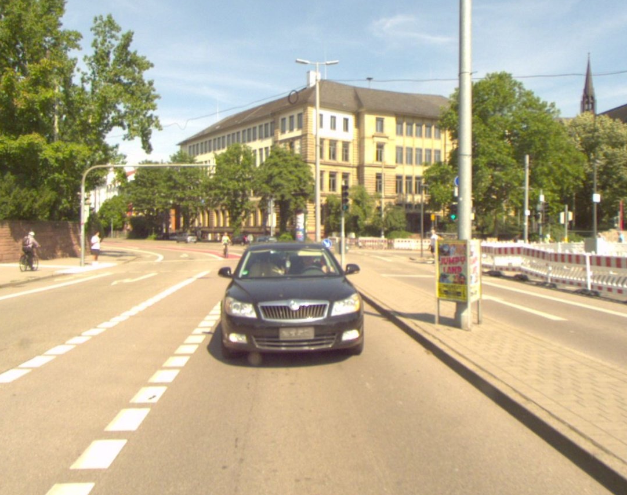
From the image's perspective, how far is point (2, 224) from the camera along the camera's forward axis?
26.7 meters

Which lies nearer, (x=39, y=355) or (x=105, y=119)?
(x=39, y=355)

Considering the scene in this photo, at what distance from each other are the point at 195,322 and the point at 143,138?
81.1ft

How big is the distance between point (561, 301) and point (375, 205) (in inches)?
2229

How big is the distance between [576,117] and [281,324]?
7013cm

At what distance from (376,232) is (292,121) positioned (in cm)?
2169

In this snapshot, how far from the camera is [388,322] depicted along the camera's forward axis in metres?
9.27

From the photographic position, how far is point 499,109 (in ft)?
214

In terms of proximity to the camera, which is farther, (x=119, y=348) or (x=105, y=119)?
(x=105, y=119)

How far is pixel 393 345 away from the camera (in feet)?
25.5

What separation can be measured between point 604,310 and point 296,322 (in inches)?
351

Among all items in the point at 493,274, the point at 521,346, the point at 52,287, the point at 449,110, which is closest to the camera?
the point at 521,346

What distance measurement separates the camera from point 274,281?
8.34m

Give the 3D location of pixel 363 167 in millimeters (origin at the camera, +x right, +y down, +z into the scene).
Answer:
(6910, -11639, 77313)

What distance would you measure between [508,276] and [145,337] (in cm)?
1718

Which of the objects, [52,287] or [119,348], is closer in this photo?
[119,348]

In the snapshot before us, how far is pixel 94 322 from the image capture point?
10165 mm

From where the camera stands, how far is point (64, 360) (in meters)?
7.11

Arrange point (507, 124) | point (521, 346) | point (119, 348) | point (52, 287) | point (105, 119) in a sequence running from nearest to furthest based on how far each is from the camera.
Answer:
point (521, 346) < point (119, 348) < point (52, 287) < point (105, 119) < point (507, 124)

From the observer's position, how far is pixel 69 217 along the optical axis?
1496 inches

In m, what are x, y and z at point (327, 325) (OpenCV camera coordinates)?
(0.13, 0.94, 6.43)

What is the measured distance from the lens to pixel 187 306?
12.3m

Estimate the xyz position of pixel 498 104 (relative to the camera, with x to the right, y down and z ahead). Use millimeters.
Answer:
(20767, -16387, 61812)
